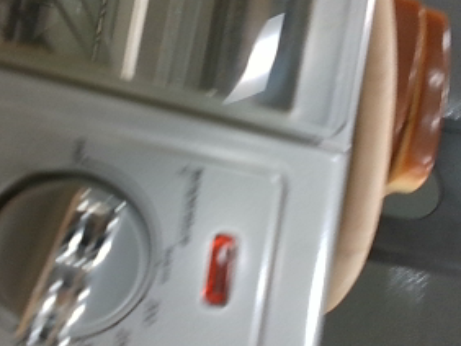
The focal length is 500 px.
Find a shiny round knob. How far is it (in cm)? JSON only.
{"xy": [58, 258], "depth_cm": 9.7}
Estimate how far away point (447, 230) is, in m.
0.30
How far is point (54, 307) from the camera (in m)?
0.10
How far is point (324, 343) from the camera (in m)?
0.47
